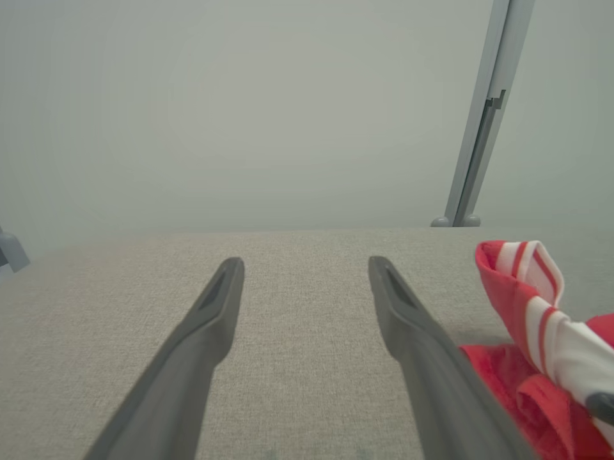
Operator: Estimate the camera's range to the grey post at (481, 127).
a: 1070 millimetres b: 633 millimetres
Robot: b
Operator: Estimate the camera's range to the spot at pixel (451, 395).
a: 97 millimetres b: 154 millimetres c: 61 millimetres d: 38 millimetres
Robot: c
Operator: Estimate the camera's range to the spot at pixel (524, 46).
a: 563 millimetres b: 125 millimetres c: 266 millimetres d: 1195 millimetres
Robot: a
